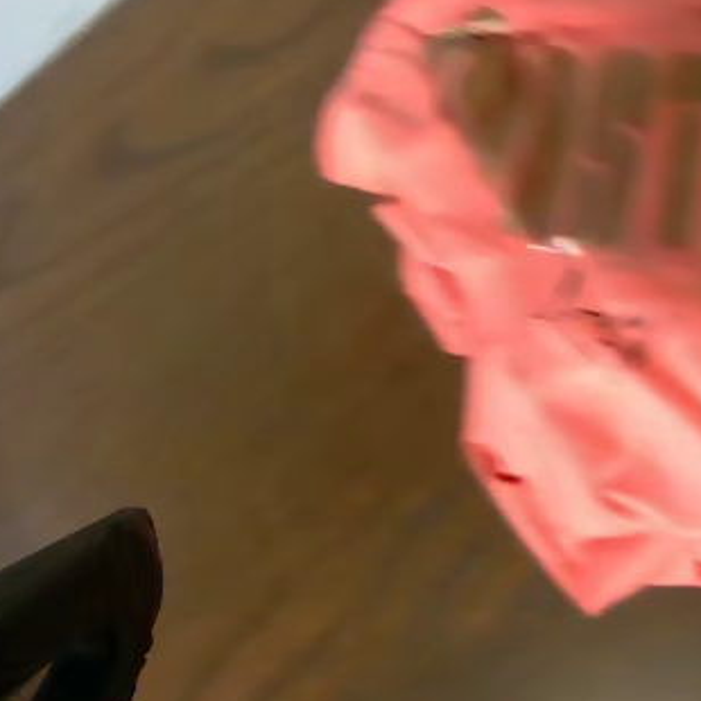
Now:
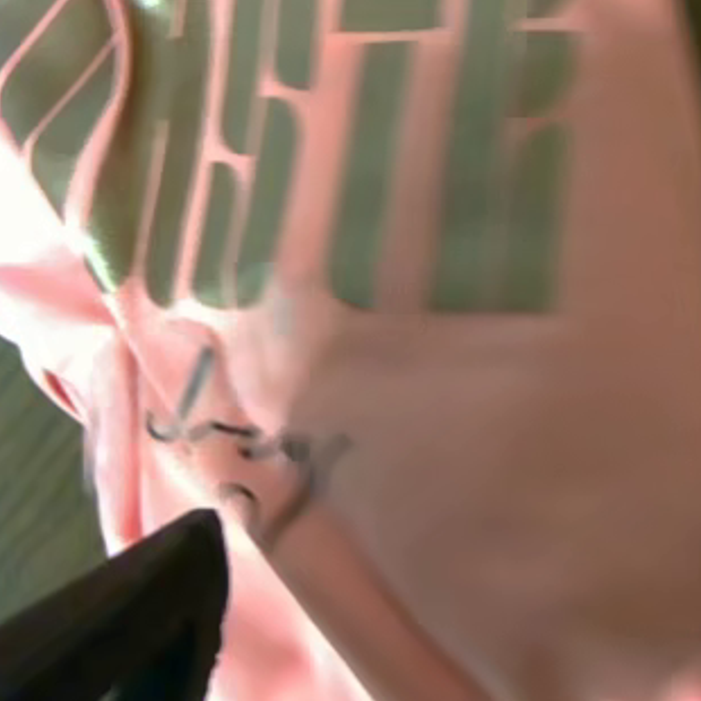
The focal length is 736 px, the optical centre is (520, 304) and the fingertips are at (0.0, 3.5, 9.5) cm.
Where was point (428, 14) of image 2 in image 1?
out of view
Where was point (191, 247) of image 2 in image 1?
[567, 212]
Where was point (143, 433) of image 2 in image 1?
[523, 315]
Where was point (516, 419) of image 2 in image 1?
out of view
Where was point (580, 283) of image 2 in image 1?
out of view
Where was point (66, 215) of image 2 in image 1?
[492, 189]
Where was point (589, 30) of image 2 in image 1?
out of view
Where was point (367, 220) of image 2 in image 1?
[681, 205]
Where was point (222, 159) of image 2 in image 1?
[588, 164]
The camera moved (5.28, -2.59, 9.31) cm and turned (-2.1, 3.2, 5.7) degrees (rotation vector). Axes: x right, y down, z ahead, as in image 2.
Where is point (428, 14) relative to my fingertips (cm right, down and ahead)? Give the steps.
Same point in image 1: out of view, so can't triangulate
Depth ≈ 11.7 cm
Right of the camera = (x − centre x) × depth / focal length = (428 − 520) × 11.7 / 736 = -1.5 cm
Down from the camera = (y − centre y) × depth / focal length = (14 − 304) × 11.7 / 736 = -4.6 cm
From the fingertips = (right, down, depth) − fingertips = (-1.5, -4.6, 11.7) − (0.0, 3.5, 9.5) = (-1.5, -8.1, 2.2) cm
Is that point where the fingertips would close? no
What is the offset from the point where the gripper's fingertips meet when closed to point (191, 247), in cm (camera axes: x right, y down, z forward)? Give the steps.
Same point in image 1: (567, 212)
Lens distortion: small
Corrected for the turn = (567, 212) rotated by (2.1, -3.2, -5.7) degrees = (515, 182)
Shift in x = 515 − 191 = 324 px
Pixels from centre = 515 − 520 = -5 px
Depth = (focal length × move right − pixels from centre × move ahead) / shift = (736 × 5.28 − (-5) × 9.31) / 324 = (3886.08 − (-46.55)) / 324 = 3932.63 / 324 = 12.1 cm
Right of the camera = (x − centre x) × depth / focal length = (191 − 520) × 12.1 / 736 = -5.4 cm
Down from the camera = (y − centre y) × depth / focal length = (247 − 304) × 12.1 / 736 = -0.9 cm
From the fingertips = (right, down, depth) − fingertips = (-5.4, -0.9, 12.1) − (0.0, 3.5, 9.5) = (-5.4, -4.4, 2.6) cm
Is that point where the fingertips would close? no
